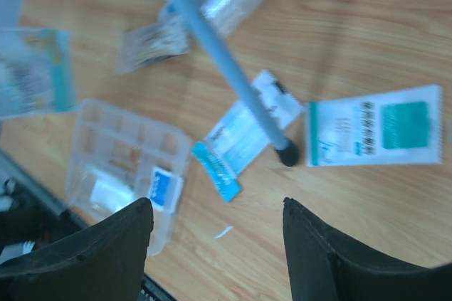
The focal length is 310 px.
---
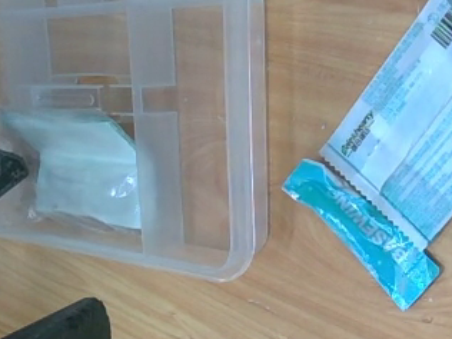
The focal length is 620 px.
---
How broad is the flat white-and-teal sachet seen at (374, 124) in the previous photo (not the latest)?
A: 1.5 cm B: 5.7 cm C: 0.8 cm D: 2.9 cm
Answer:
B
